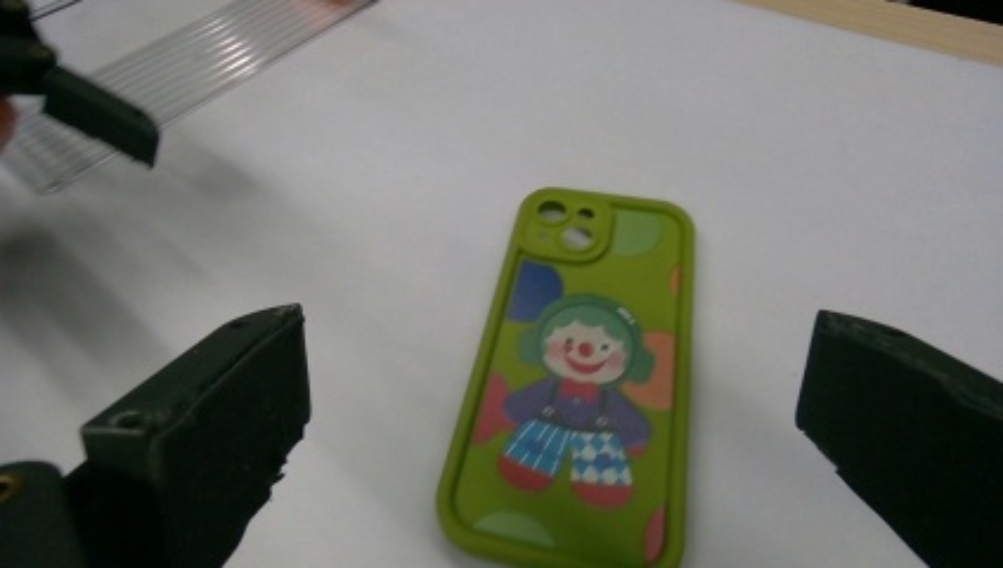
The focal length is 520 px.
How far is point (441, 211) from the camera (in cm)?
24.7
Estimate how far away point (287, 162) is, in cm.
27.8
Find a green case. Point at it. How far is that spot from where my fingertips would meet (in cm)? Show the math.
Where the fingertips would meet: pixel (542, 313), depth ≈ 11.2 cm
Green case: pixel (561, 486), depth ≈ 16.0 cm
Forward = object depth - fingertip depth = 16.0 - 11.2 = 4.8 cm
Right of the fingertips ≈ 1.0 cm
Down from the fingertips ≈ 5.7 cm
Distance = sqrt(forward^2 + right^2 + down^2) = sqrt(4.8^2 + 1.0^2 + 5.7^2) = 7.5 cm
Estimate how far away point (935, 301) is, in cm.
19.7
